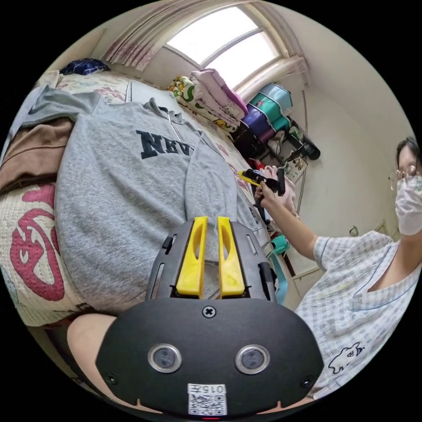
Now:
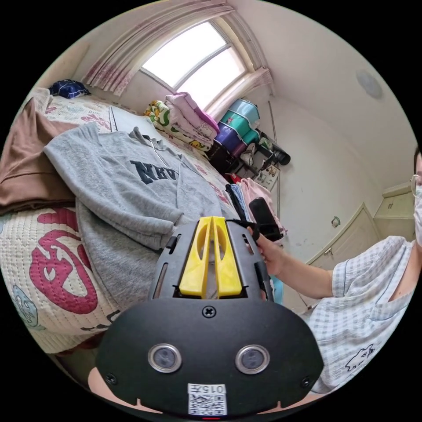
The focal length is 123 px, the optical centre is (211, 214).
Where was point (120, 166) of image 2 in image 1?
[123, 135]
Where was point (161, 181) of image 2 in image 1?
[169, 155]
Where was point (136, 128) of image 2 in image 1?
[152, 99]
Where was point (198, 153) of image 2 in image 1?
[223, 133]
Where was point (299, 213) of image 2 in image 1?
[319, 214]
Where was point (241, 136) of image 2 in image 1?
[271, 122]
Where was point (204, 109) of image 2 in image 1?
[233, 89]
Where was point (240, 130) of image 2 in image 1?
[270, 115]
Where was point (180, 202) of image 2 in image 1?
[190, 181]
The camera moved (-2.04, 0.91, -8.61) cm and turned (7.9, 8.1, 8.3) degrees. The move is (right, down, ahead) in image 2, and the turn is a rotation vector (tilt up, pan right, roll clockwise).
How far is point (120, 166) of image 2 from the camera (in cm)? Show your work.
Same point in image 1: (123, 135)
Lens distortion: too large to triangulate
Depth: about 34.8 cm
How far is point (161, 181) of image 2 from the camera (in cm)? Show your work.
Same point in image 1: (169, 155)
Lens distortion: too large to triangulate
Depth: about 46.5 cm
